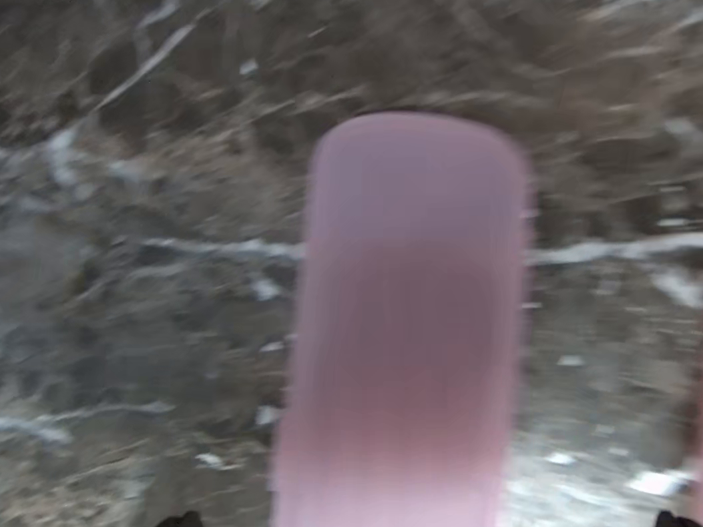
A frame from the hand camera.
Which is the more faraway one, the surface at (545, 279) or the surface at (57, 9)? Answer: Looks like the surface at (57, 9).
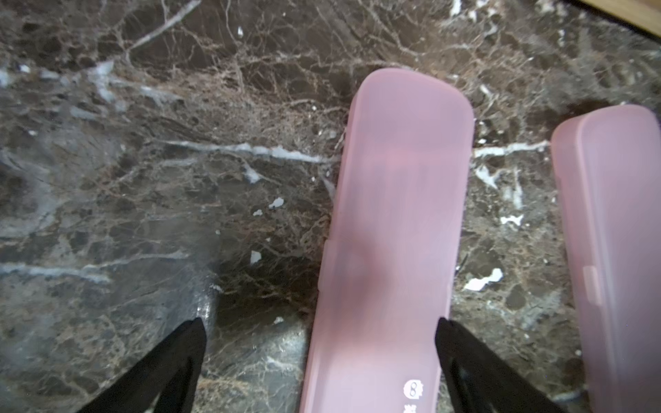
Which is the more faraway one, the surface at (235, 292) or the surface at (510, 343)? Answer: Looks like the surface at (510, 343).
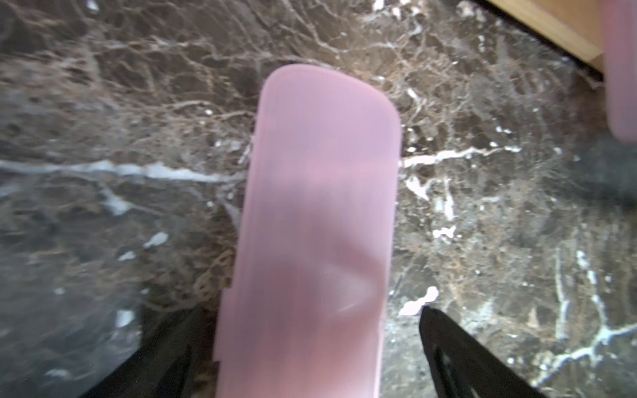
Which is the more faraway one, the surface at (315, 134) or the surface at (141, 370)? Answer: Looks like the surface at (315, 134).
